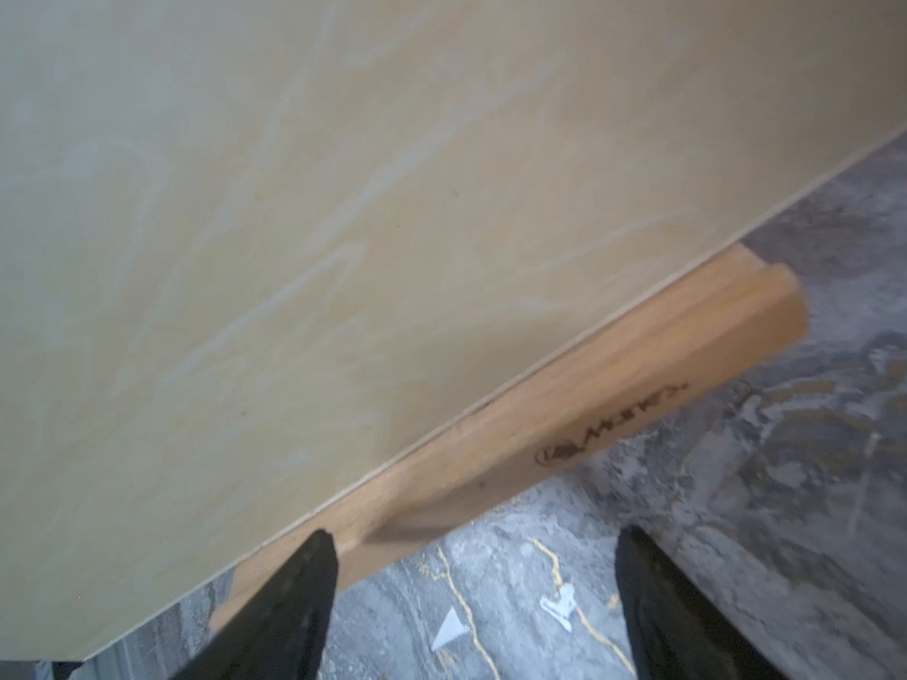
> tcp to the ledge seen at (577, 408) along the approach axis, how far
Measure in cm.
0.5 cm
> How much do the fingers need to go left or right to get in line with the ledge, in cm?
2.0 cm right
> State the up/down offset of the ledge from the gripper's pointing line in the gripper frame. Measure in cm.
3.6 cm up
